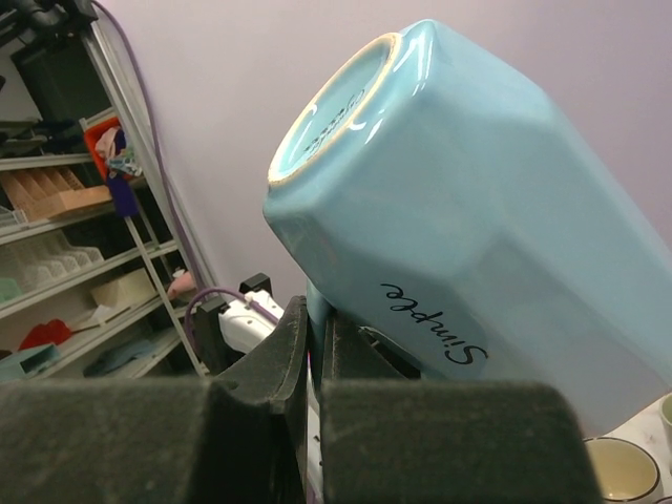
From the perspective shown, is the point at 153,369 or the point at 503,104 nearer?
the point at 503,104

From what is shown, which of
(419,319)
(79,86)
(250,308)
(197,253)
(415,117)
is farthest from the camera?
(79,86)

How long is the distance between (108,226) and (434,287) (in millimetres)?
2730

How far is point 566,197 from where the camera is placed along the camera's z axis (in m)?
0.089

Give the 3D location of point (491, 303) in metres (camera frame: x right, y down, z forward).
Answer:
(0.034, 0.011, 0.093)

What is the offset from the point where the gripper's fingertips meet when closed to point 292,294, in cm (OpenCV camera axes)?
(-7.8, 5.3, 60.2)

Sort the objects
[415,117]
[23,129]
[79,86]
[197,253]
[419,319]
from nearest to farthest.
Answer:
[415,117] → [419,319] → [197,253] → [23,129] → [79,86]

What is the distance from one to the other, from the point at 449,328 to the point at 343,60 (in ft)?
1.995

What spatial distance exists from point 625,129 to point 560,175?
2.009ft

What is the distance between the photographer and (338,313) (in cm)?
12.5

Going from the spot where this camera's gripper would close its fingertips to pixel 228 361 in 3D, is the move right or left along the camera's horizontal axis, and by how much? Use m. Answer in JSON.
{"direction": "left", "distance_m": 0.127}

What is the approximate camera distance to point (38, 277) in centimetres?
204.1

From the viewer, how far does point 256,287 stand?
1.601 ft

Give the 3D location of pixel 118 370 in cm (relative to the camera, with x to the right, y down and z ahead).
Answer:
(-123.6, 64.9, 228.8)

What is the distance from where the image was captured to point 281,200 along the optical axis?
0.311ft

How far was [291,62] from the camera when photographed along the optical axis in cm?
63.8

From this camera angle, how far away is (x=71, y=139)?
7.649ft

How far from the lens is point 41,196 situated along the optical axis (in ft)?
6.874

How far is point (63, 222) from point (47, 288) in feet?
1.177

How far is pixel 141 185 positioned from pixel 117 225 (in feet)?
0.955

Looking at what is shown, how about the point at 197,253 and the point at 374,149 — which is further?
the point at 197,253

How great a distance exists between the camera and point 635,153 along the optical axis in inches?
22.48

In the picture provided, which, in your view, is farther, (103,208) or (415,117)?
(103,208)

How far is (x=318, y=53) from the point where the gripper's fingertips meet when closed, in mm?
578

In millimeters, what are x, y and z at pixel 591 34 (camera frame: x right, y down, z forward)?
(337, -293, 542)

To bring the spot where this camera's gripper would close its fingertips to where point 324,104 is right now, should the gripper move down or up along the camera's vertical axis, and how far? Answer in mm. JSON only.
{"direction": "up", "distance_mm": 60}

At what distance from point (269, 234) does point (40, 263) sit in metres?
1.926
